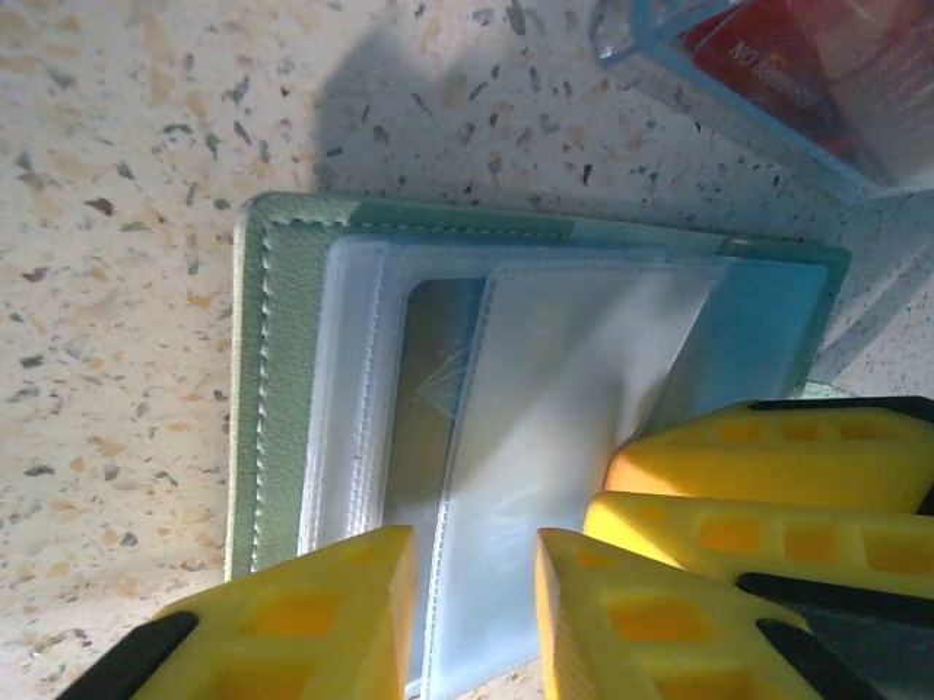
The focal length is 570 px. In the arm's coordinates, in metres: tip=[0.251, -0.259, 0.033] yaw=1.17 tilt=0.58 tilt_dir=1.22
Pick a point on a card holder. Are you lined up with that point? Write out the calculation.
Card holder: at (578, 341)
Where the gripper would land: (429, 505)
Error right in the picture ≈ 0.033 m
Error up in the picture ≈ 0.025 m
Picture right, in the arm's axes = (cos(yaw), sin(yaw)) = (cos(1.17), sin(1.17)) = (0.390, 0.921)
Picture up, in the arm's axes = (-sin(yaw), cos(yaw)) = (-0.921, 0.390)
Move = error right × picture right + error up × picture up = 0.033 × (0.390, 0.921) + 0.025 × (-0.921, 0.390) = (-0.010, 0.040) m
New position = tip + move = (0.251, -0.259) + (-0.010, 0.040) = (0.241, -0.219) m
Length of the move = √((-0.010)² + 0.040²) = 0.041 m
Lined up (within 0.02 m)? 0.041 ≥ 0.02, so no
